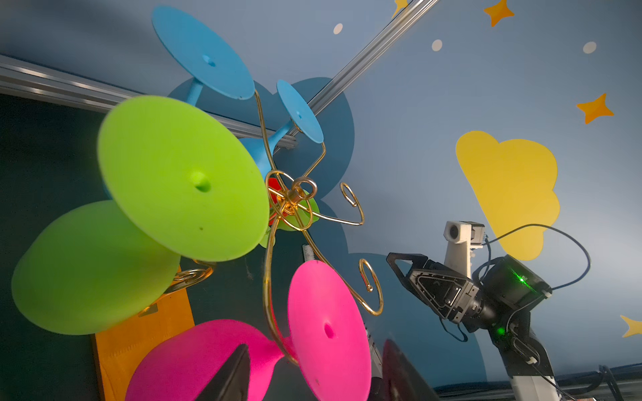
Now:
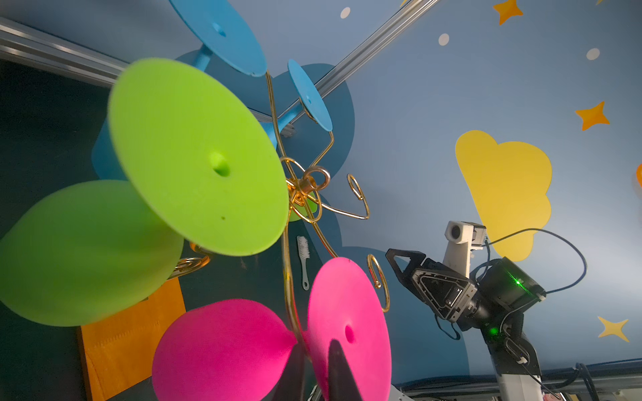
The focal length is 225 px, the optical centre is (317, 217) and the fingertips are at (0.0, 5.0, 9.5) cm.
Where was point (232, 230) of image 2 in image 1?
[210, 239]
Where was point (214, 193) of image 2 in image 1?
[194, 207]
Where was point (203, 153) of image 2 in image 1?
[184, 173]
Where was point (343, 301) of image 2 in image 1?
[319, 300]
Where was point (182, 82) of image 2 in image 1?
[166, 117]
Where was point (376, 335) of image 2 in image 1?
[353, 331]
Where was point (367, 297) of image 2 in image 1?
[343, 296]
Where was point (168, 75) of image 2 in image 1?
[154, 111]
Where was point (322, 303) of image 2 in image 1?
[298, 303]
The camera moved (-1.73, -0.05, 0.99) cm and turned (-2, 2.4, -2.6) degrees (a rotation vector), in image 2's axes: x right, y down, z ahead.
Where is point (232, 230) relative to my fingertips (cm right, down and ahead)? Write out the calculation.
Same point in image 1: (210, 239)
Lens distortion: small
Without the rotation = (210, 239) rotated by (2, -2.4, 2.6) degrees = (198, 226)
Parallax in x = 198 - 232 = -34 px
Pixels from centre = 198 - 317 = -119 px
Depth = (focal length * move right - pixels from centre * move ahead) / parallax = (225 * (-1.73) - (-119) * 0.99) / (-34) = (-389.25 - (-117.81)) / (-34) = -271.44 / (-34) = 8.0 cm
Right of the camera = (x - centre x) * depth / focal length = (232 - 317) * 8.0 / 225 = -3.0 cm
Down from the camera = (y - centre y) * depth / focal length = (230 - 217) * 8.0 / 225 = 0.5 cm
From the fingertips = (right, down, depth) - fingertips = (-3.0, 0.5, 8.0) - (0.0, 5.0, 9.5) = (-3.0, -4.5, -1.5) cm
Between the fingers? no
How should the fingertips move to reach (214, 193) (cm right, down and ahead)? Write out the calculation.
Same point in image 1: (194, 207)
Lens distortion: small
Without the rotation = (194, 207) rotated by (2, -2.4, 2.6) degrees = (182, 193)
Parallax in x = 182 - 214 = -32 px
Pixels from centre = 182 - 317 = -135 px
Depth = (focal length * move right - pixels from centre * move ahead) / parallax = (225 * (-1.73) - (-135) * 0.99) / (-32) = (-389.25 - (-133.65)) / (-32) = -255.6 / (-32) = 8.0 cm
Right of the camera = (x - centre x) * depth / focal length = (214 - 317) * 8.0 / 225 = -3.7 cm
Down from the camera = (y - centre y) * depth / focal length = (193 - 217) * 8.0 / 225 = -0.9 cm
From the fingertips = (right, down, depth) - fingertips = (-3.7, -0.9, 8.0) - (0.0, 5.0, 9.5) = (-3.7, -5.9, -1.5) cm
Between the fingers? no
